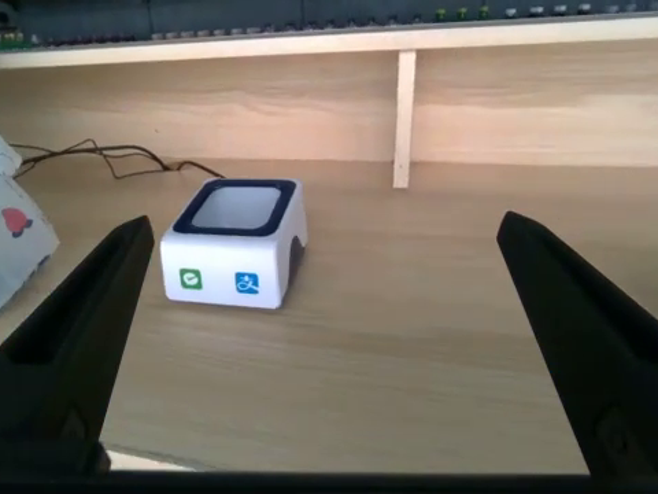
Compute the depth of the scanner at (x=236, y=261) in camera coordinates. [cm] Return JSON.
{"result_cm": 33.8}
What's the camera's distance to the surface at (x=653, y=261) in cm? Return JSON.
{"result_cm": 41.1}
Let me know whether the surface at (x=224, y=253) is farther from the camera than 20 cm. Return JSON.
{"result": true}
Of the two, the surface at (x=406, y=288) and the surface at (x=224, y=356), which is closest to the camera? Return JSON.
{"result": "surface at (x=224, y=356)"}
